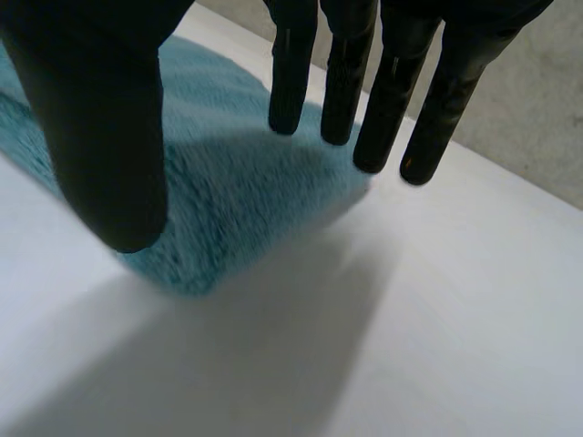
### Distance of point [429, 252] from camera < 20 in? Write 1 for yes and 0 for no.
1

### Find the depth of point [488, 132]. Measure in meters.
0.576

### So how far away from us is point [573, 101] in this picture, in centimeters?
51.3

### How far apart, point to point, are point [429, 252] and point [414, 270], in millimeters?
37

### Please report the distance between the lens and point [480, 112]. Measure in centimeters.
57.1

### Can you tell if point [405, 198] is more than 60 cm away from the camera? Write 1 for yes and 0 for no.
0

